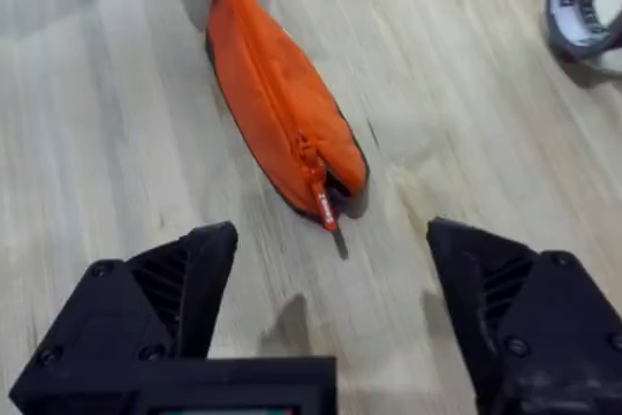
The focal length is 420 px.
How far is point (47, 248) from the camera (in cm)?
37.9
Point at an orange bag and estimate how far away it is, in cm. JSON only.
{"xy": [293, 125], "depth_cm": 30.7}
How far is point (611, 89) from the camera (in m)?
0.403
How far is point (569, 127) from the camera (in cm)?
39.3
